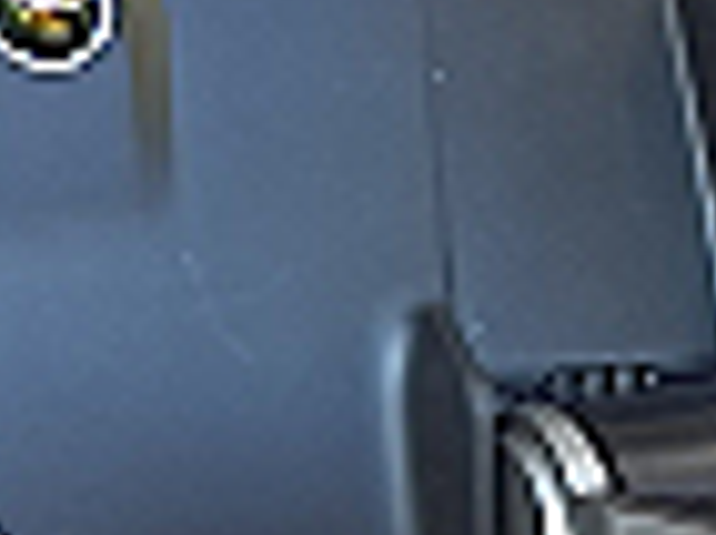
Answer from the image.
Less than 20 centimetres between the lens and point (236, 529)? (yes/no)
No
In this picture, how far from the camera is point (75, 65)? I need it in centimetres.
About 41.5 centimetres
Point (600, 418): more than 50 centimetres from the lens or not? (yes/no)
No
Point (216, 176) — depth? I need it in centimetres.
About 42.9 centimetres
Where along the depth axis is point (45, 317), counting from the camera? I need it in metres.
About 0.404 metres
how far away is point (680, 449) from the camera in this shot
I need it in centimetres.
About 35.3 centimetres
